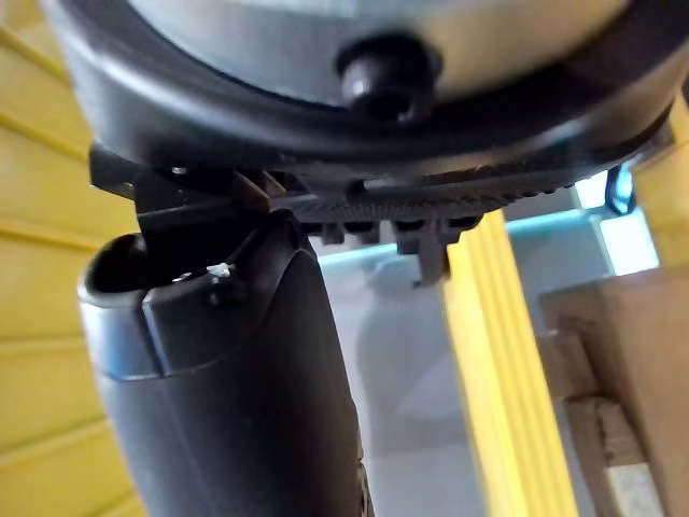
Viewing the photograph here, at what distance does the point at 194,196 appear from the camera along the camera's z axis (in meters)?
0.068

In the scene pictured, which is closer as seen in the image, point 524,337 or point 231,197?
point 231,197

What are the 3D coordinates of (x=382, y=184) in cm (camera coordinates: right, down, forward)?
(0.7, -1.7, 6.9)

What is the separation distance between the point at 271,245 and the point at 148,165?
0.028m

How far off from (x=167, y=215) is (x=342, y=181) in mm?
38

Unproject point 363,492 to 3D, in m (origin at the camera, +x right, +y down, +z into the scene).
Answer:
(0.004, 0.076, 0.107)

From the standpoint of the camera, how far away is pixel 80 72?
0.050 meters

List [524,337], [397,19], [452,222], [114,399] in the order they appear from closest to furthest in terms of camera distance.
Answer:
[397,19], [114,399], [452,222], [524,337]

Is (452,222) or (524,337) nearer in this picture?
(452,222)

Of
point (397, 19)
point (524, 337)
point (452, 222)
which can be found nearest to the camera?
point (397, 19)

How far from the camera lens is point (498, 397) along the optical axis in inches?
11.70

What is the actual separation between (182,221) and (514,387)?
315mm

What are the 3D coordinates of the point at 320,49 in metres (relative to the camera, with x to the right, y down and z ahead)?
(-0.004, -0.029, 0.045)

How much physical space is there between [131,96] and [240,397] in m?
0.054

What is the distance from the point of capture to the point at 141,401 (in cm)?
6.0

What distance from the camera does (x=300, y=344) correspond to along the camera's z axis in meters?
0.071

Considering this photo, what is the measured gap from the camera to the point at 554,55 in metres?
0.048

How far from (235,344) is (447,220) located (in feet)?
0.228

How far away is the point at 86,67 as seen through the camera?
48 mm

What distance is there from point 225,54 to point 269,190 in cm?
3.6

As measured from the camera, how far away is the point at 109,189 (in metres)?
0.076

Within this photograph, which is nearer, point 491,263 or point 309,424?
point 309,424

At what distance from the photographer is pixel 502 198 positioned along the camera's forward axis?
0.079m
